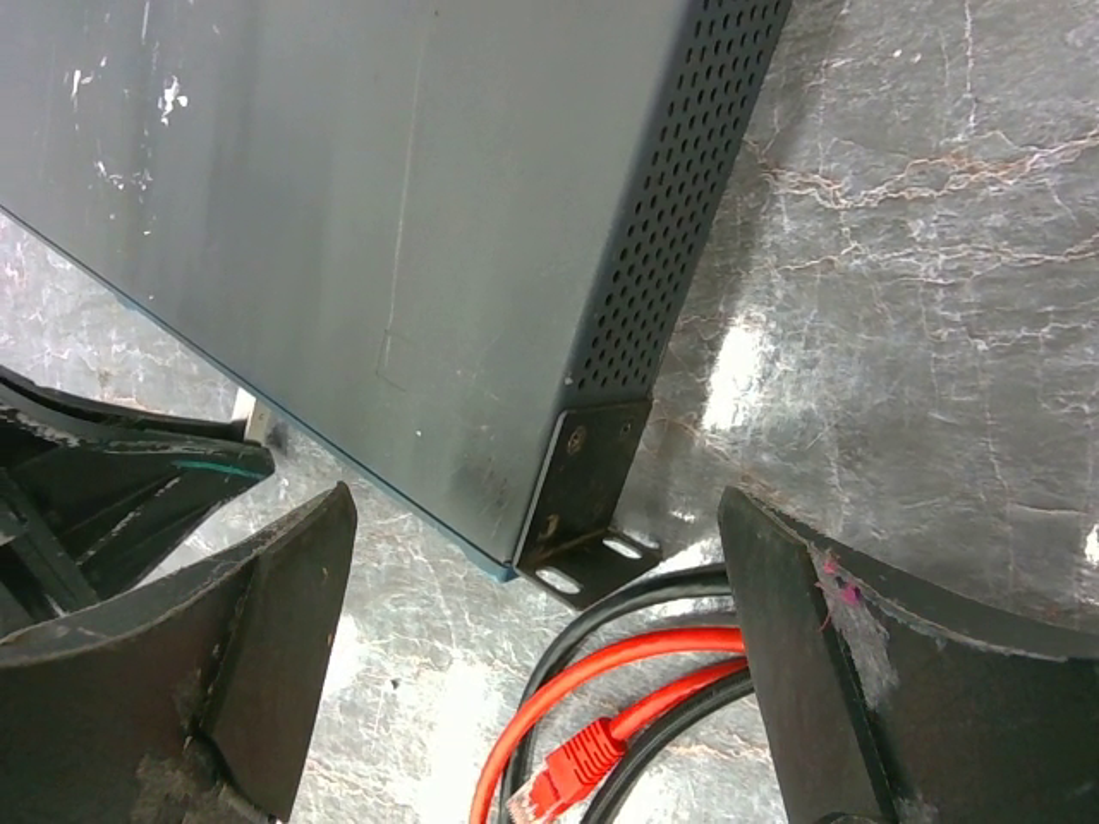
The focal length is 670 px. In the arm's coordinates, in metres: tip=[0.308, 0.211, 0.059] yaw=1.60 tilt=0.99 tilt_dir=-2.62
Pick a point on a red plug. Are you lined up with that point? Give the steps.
Red plug: pixel (581, 763)
Spot straight below the gripper: (570, 499)
Error right in the picture ≈ -0.010 m
Error up in the picture ≈ -0.077 m
Picture right, in the arm's axes = (cos(yaw), sin(yaw)) = (cos(1.60), sin(1.60)) = (-0.029, 1.000)
Picture up, in the arm's axes = (-sin(yaw), cos(yaw)) = (-1.000, -0.029)
Move = error right * picture right + error up * picture up = -0.010 * (-0.029, 1.000) + (-0.077) * (-1.000, -0.029) = (0.077, -0.008) m
Goal = tip + move = (0.308, 0.211) + (0.077, -0.008) = (0.385, 0.203) m
Distance to move = sqrt(0.077^2 + (-0.008)^2) = 0.077 m
Lined up (within 0.02 m)? 0.077 >= 0.02, so no
